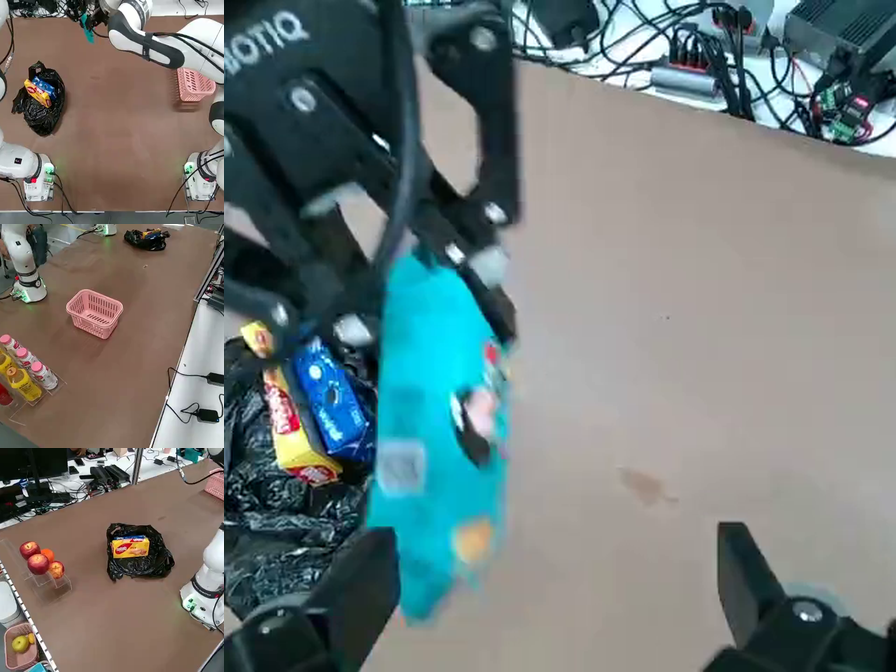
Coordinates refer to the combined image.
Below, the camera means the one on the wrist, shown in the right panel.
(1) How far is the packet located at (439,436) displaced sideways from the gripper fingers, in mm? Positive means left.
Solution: 40
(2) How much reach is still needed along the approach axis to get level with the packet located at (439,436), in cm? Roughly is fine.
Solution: 2
